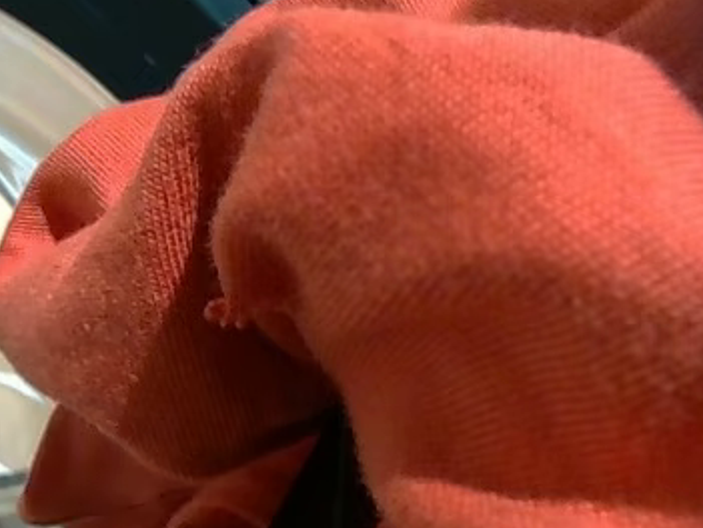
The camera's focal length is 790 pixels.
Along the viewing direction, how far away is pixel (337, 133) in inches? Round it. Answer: 3
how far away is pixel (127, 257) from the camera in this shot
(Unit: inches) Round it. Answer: 3
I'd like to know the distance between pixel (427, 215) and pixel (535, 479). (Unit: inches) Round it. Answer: 1
